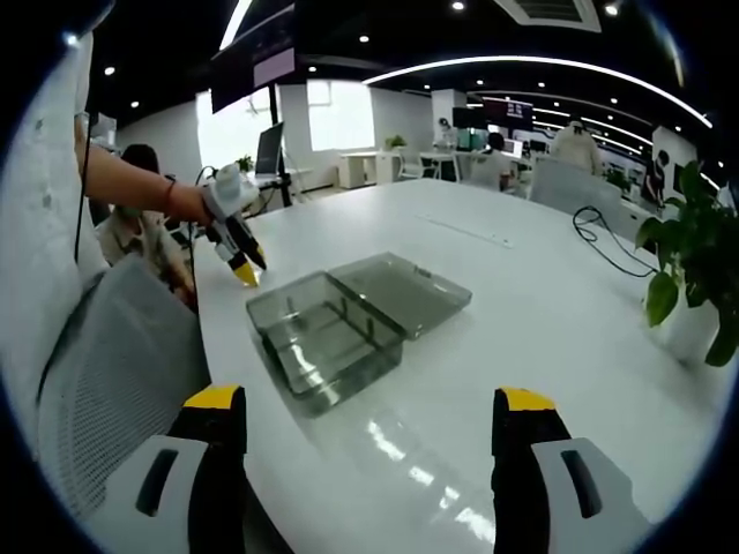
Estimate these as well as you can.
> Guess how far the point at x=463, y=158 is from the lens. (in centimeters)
That's 195.5 cm.
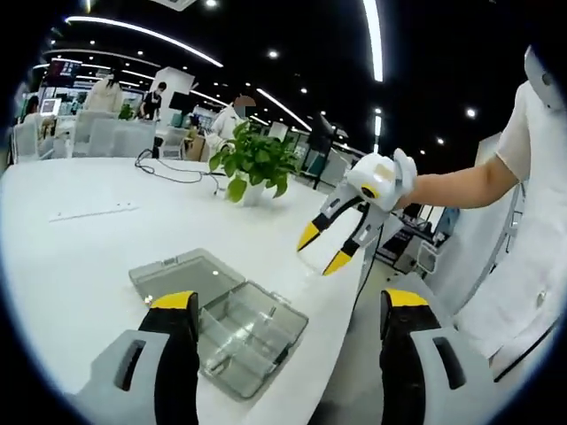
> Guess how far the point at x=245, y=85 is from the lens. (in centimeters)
That's 429.4 cm.
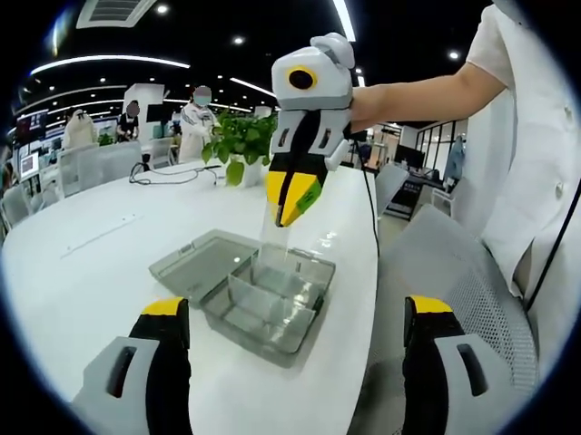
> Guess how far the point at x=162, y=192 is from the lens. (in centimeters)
That's 57.0 cm.
